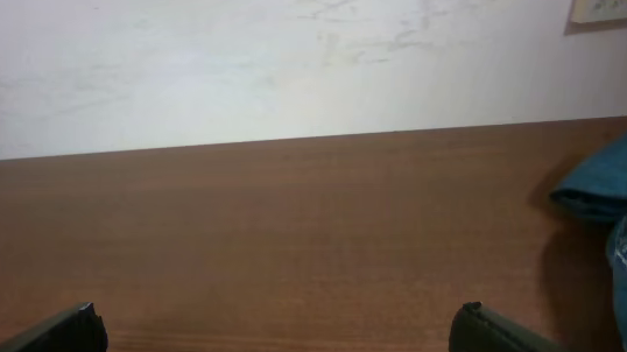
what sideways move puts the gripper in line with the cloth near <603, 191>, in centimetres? Right by 29.1 centimetres
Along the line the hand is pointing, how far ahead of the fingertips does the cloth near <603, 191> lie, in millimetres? Roughly 231 millimetres
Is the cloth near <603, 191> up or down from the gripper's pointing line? Down
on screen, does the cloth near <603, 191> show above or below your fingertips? Above
